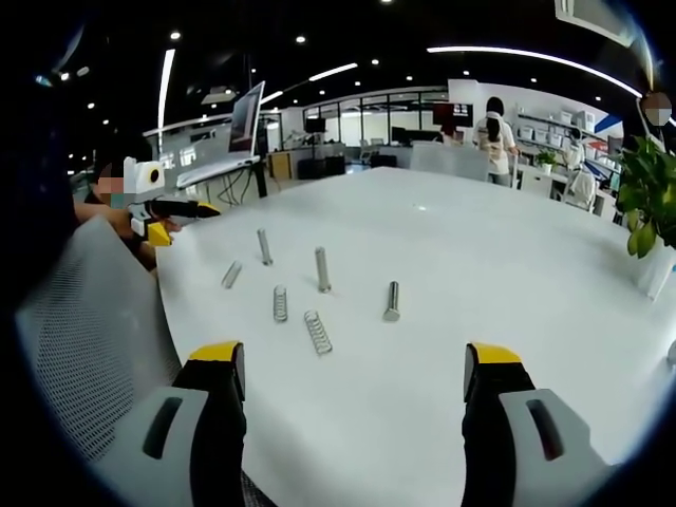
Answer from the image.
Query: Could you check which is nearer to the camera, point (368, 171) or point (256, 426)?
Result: That would be point (256, 426).
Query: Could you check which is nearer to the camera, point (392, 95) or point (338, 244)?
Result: That would be point (338, 244).
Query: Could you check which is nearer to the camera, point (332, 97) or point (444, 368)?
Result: That would be point (444, 368).
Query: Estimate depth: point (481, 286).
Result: 26.3 cm from the camera.
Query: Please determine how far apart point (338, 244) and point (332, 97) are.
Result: roughly 649.5 cm
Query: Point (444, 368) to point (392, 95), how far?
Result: Around 657.8 cm.
